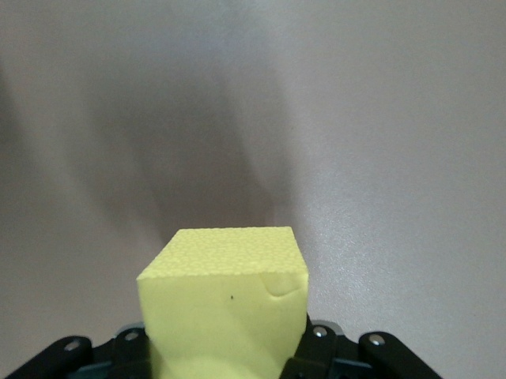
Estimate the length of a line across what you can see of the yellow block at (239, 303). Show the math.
True size ≈ 5.8 cm
Opposite edges: (141, 303), (306, 303)
Size in the image = 306 − 141 = 165 px
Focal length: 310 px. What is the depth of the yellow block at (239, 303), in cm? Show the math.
Distance from the camera = focal length × true size ÷ size in the image = 310 × 5.8 ÷ 165 = 10.9 cm
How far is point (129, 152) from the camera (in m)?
0.21
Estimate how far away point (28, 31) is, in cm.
20.3
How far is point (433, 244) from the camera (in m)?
0.21
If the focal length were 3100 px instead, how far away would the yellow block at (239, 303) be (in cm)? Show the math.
Distance from the camera = focal length × true size ÷ size in the image = 3100 × 5.8 ÷ 165 = 109.0 cm
